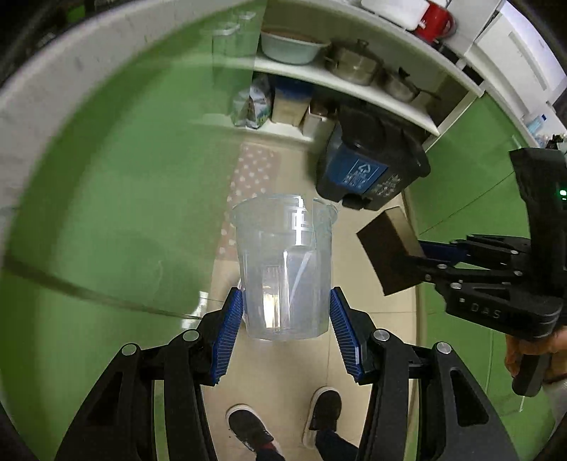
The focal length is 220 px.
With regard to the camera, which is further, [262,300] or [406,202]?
[406,202]

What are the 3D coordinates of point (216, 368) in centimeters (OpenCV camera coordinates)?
(-2.6, 4.9, 6.9)

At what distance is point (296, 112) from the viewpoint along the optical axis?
2.881 feet

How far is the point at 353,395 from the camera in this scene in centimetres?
67.1

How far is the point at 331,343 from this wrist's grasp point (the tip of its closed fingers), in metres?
0.748

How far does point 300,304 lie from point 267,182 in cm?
88.7

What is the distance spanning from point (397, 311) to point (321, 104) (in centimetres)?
98.2

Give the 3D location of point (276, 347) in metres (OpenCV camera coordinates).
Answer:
(-0.031, 0.390, 0.721)

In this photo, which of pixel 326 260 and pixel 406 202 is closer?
pixel 326 260

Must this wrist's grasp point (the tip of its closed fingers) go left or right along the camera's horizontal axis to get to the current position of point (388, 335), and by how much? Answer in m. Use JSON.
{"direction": "right", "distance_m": 0.043}

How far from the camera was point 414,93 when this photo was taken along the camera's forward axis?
70.7 centimetres

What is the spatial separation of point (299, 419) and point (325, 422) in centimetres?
10.6

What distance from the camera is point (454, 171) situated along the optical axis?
700 mm

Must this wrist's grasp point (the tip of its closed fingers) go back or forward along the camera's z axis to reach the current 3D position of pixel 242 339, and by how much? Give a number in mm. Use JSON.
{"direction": "forward", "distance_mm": 581}

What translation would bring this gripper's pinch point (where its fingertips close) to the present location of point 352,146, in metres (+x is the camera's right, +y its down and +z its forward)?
(0.218, -0.333, 0.506)

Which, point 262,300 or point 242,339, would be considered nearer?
point 262,300

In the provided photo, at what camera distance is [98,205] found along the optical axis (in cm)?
12.5

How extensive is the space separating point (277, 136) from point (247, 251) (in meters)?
0.968

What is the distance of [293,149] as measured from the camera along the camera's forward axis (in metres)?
1.045

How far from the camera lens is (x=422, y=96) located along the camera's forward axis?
2.503 ft

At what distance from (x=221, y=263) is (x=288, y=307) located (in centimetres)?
70.3

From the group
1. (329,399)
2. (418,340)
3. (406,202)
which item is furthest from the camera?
(406,202)

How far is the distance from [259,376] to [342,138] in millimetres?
870

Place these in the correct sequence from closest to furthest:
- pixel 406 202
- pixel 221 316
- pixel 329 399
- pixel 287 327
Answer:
pixel 221 316 < pixel 287 327 < pixel 329 399 < pixel 406 202

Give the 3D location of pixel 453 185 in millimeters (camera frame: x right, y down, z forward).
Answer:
(724, -232, 714)

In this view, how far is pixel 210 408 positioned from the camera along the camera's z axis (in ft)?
1.914

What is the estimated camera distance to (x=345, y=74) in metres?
0.679
